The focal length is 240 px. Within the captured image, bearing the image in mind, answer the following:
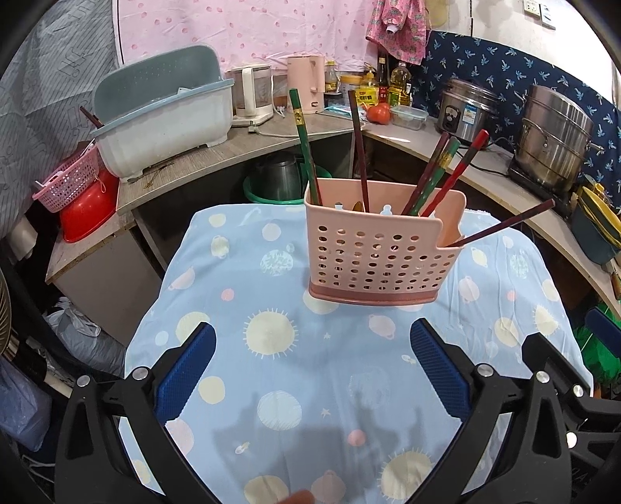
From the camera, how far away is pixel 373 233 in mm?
228

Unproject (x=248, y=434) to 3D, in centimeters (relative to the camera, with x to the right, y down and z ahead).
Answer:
(-6.7, 19.5, 19.4)

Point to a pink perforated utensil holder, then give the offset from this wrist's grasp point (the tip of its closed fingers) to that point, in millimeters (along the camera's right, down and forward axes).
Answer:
(375, 256), offset (70, -30, 124)

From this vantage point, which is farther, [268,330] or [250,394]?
[268,330]

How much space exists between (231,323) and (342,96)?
1039mm

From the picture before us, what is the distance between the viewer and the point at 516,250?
0.342m

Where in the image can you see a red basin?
(85, 206)

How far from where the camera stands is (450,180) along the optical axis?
0.197 m

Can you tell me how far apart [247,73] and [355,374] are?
809 millimetres

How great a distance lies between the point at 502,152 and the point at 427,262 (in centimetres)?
105.6

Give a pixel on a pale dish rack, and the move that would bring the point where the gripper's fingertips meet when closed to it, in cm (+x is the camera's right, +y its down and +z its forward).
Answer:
(163,120), offset (-36.0, -35.4, 30.6)

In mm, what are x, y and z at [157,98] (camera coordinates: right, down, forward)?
(-498, -497, 535)

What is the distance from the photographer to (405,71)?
79.4 centimetres

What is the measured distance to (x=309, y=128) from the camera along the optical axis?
2.223ft

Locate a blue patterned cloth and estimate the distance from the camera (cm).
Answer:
(272, 380), 24.0 cm

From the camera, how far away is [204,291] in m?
0.324

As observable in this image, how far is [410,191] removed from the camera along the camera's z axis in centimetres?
25.7

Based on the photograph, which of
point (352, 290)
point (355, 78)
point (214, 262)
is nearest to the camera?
point (352, 290)

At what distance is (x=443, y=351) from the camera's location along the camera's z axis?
7.9 cm

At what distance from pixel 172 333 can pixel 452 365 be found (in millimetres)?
323

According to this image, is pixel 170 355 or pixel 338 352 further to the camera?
pixel 338 352
